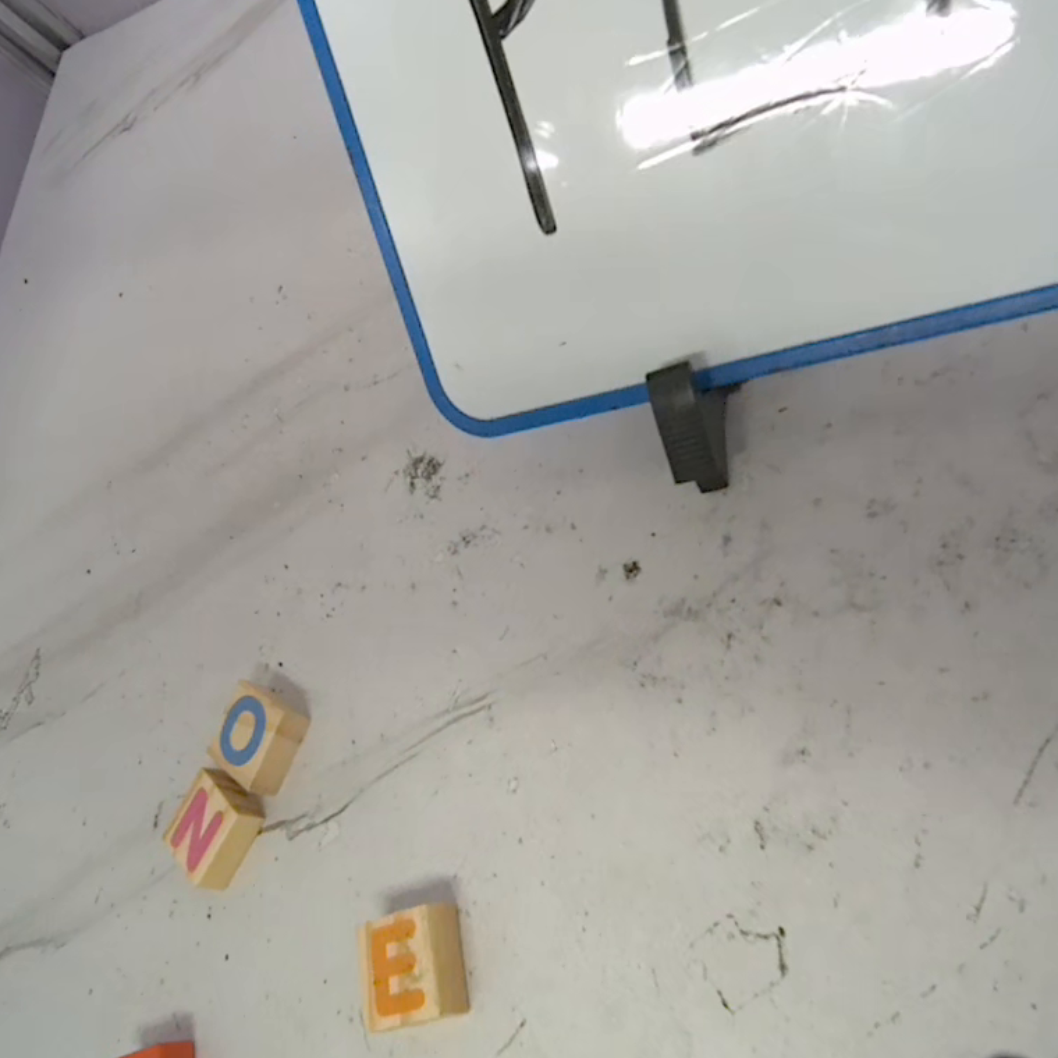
Measured across, the block at pixel 408,947 comes to 32 mm.
The block at pixel 408,947 lies at roughly 284 mm from the camera.
